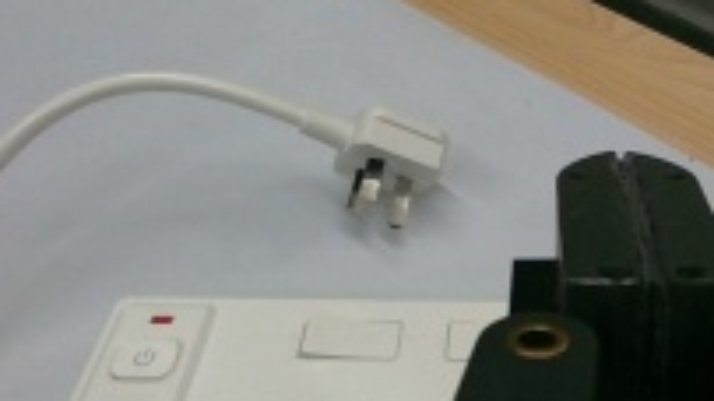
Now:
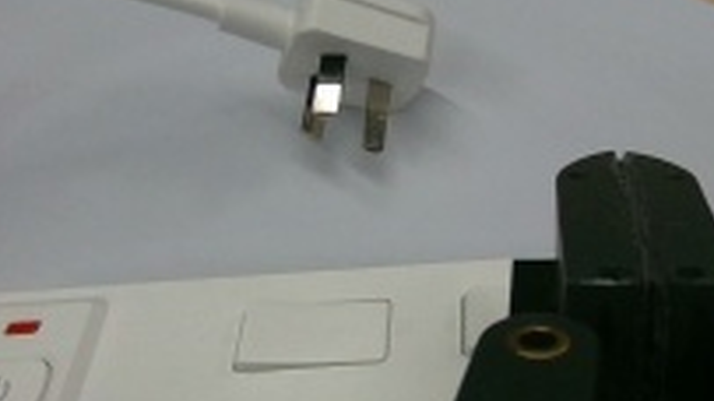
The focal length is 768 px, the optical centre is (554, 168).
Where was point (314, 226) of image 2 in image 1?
[349, 274]
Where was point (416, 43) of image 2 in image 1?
[434, 156]
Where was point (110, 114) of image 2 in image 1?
[205, 182]
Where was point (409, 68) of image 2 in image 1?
[428, 172]
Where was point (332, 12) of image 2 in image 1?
[379, 131]
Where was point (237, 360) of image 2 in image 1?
[301, 350]
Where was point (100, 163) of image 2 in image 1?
[197, 217]
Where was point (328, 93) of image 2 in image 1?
[371, 185]
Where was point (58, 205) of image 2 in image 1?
[167, 245]
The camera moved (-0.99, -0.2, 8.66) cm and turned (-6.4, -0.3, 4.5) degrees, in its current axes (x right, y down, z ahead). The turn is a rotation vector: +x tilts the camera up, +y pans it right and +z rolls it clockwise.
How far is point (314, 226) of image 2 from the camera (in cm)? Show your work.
Match in image 1: (349, 274)
Lens distortion: small
Without the rotation = (349, 274) rotated by (6.4, 0.3, -4.5) degrees = (361, 203)
Parallax in x = 361 − 314 = 47 px
Pixels from centre = 361 − 554 = -193 px
Depth = (focal length × move right − pixels from centre × move ahead) ÷ parallax = (768 × (-0.99) − (-193) × 8.66) ÷ 47 = (-760.32 − (-1671.38)) ÷ 47 = 911.06 ÷ 47 = 19.4 cm
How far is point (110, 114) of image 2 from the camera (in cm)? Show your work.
Match in image 1: (205, 182)
Lens distortion: small
Without the rotation = (205, 182) rotated by (6.4, 0.3, -4.5) degrees = (208, 123)
Parallax in x = 208 − 110 = 98 px
Pixels from centre = 208 − 554 = -346 px
Depth = (focal length × move right − pixels from centre × move ahead) ÷ parallax = (768 × (-0.99) − (-346) × 8.66) ÷ 98 = (-760.32 − (-2996.36)) ÷ 98 = 2236.04 ÷ 98 = 22.8 cm
